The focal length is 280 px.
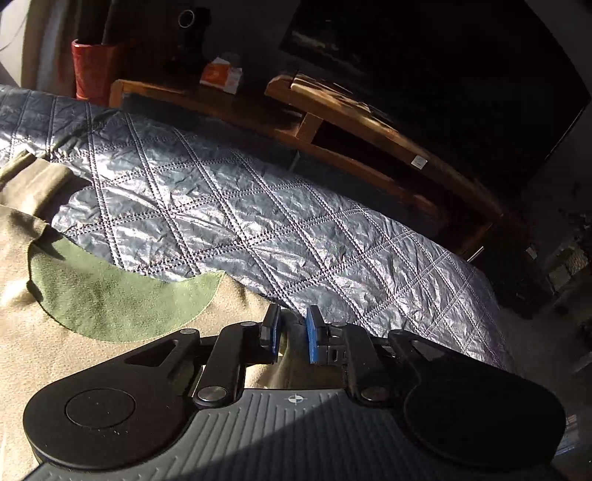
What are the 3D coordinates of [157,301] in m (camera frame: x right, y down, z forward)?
(-0.088, 0.033, 0.158)

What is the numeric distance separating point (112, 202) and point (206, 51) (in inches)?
31.84

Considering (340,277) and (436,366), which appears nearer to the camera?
(436,366)

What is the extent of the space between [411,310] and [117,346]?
0.244 metres

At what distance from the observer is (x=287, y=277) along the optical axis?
0.213m

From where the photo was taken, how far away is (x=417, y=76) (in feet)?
2.113

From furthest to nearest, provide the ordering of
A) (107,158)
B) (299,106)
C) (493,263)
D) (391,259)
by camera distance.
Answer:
(493,263)
(299,106)
(391,259)
(107,158)

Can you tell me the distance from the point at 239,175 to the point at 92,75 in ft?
2.660

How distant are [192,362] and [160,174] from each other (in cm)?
20.2

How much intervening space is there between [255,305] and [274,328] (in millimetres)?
66

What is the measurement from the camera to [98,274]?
0.486 feet

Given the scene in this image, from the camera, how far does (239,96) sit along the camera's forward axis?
2.510 ft

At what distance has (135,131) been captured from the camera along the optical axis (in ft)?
0.805

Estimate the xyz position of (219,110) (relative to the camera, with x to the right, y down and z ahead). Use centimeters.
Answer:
(-20.5, -37.3, 65.8)

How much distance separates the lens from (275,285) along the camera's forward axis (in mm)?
204

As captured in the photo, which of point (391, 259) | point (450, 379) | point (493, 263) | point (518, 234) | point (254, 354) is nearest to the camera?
point (450, 379)

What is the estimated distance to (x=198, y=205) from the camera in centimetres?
22.0

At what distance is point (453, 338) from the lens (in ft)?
0.819

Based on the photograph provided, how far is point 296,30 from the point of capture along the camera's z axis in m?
0.601

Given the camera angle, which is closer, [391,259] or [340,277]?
[340,277]

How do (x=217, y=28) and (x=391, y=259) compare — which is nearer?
(x=391, y=259)

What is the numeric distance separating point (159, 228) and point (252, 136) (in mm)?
574

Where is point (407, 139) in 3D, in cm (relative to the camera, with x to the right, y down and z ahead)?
(31.8, -31.1, 69.7)
